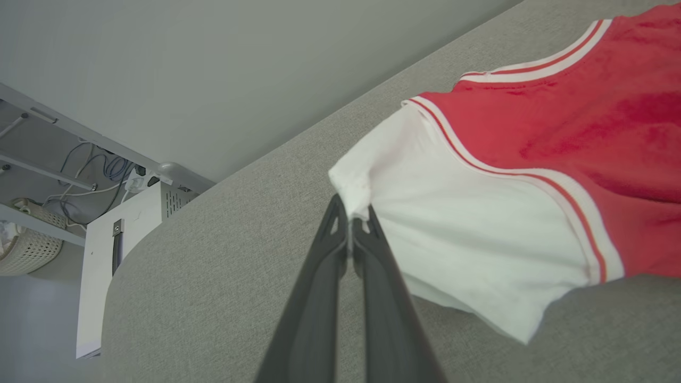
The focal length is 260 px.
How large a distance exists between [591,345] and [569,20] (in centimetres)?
30.9

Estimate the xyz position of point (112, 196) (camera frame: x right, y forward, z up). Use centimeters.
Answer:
(-84.1, 93.6, -4.7)

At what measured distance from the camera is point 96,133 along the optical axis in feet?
1.377

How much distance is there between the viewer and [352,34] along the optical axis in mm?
423

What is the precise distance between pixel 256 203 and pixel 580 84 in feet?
1.031

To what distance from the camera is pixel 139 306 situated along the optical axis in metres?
0.271

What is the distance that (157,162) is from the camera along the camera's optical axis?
1.692 ft

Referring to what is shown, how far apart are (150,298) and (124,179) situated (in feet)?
3.017

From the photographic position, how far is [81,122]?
39.5 centimetres

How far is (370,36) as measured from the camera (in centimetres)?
43.6

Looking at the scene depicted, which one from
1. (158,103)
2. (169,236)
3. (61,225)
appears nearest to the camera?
(169,236)

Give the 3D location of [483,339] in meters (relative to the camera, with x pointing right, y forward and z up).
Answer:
(0.094, 0.163, -0.101)

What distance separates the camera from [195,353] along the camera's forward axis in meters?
0.222

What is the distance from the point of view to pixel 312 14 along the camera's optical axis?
377mm

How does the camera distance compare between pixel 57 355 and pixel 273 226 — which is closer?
pixel 273 226

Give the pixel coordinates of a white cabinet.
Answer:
(123, 250)

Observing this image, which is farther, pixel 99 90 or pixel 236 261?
pixel 99 90

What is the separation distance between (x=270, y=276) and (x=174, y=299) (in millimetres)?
113

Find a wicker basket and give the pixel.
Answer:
(26, 250)
